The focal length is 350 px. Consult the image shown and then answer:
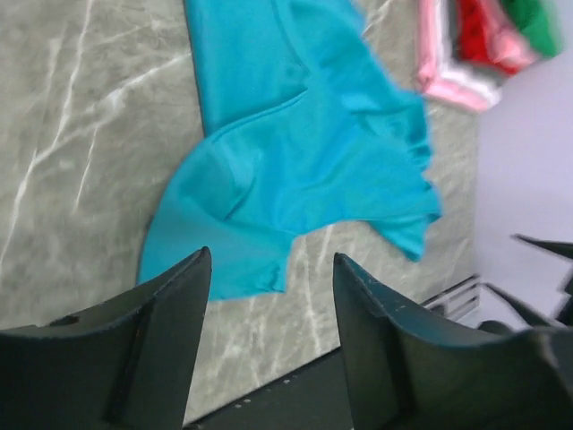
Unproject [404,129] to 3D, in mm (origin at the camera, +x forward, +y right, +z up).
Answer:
(474, 161, 119)

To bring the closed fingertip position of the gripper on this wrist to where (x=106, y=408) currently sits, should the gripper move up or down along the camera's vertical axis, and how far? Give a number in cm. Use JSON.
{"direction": "down", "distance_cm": 2.1}

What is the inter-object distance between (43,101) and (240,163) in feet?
0.446

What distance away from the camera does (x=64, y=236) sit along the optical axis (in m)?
0.224

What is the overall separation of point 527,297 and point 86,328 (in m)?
0.849

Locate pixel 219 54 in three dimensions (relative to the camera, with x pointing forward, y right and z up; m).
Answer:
(0.276, -0.052, 0.129)

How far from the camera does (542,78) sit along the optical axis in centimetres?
65.7

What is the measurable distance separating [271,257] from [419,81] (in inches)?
14.86

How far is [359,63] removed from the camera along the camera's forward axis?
0.379 metres

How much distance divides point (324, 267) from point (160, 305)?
32.6 cm

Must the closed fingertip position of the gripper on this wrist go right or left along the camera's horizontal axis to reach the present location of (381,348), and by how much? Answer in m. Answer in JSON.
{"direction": "right", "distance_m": 0.027}

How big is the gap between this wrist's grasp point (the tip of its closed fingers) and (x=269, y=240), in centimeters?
17.9

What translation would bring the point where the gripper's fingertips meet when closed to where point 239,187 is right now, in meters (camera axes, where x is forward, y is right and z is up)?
(0.138, -0.032, 0.042)

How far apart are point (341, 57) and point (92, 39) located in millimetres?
231

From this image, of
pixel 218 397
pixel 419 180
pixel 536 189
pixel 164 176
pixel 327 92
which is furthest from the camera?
pixel 536 189

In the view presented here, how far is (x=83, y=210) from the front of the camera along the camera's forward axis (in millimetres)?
231

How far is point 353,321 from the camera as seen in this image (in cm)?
10.7

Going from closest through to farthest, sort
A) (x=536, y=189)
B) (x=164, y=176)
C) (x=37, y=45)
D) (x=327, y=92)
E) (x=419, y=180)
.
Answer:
(x=37, y=45) < (x=164, y=176) < (x=327, y=92) < (x=419, y=180) < (x=536, y=189)

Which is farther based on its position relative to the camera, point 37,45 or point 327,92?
point 327,92

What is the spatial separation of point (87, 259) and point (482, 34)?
0.561m

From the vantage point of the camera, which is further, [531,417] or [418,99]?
[418,99]

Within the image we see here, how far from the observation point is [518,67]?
1.979 feet

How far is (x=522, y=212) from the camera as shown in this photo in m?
0.697

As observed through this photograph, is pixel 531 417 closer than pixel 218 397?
Yes

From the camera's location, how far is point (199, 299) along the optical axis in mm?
132

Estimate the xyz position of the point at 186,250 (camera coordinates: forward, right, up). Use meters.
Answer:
(0.270, -0.076, -0.025)

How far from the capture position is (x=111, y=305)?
0.087m
